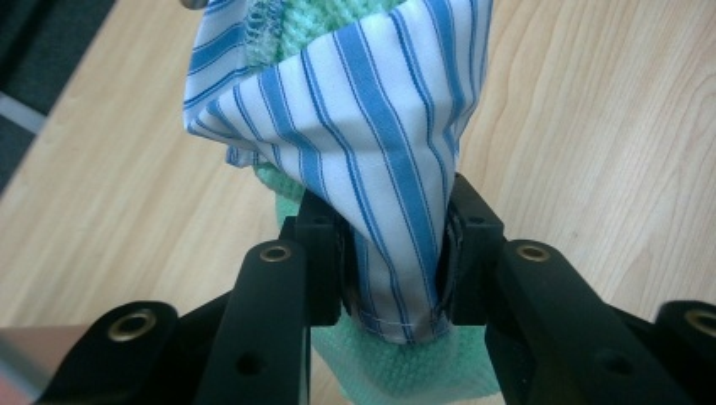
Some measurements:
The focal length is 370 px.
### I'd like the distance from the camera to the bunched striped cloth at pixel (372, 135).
73 mm

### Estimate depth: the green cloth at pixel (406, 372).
101 mm

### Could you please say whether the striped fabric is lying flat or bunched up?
The striped fabric is bunched up.

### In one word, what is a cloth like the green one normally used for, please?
Cleaning

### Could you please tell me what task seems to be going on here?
The gripper seems to be picking up or moving some cloths on a wooden surface.

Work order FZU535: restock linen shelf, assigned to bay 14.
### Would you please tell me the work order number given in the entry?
The work order number is FZU535.

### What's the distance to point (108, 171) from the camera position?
307 mm

